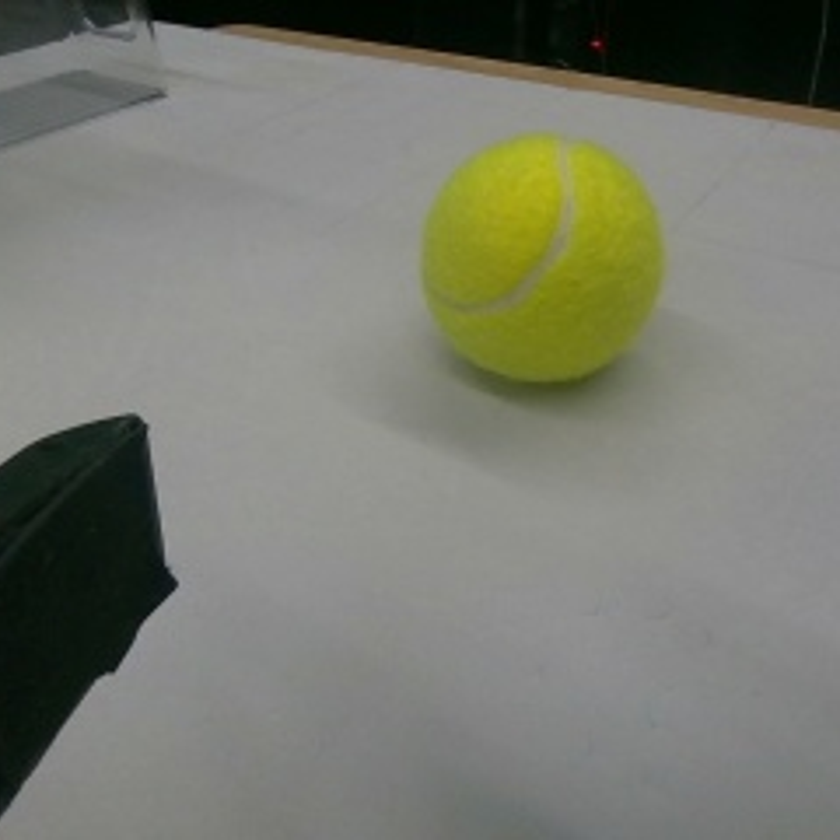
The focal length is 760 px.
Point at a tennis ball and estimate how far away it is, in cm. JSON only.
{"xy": [544, 253], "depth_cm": 17.9}
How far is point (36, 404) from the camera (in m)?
0.221
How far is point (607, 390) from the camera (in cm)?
22.1
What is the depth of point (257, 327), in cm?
25.1
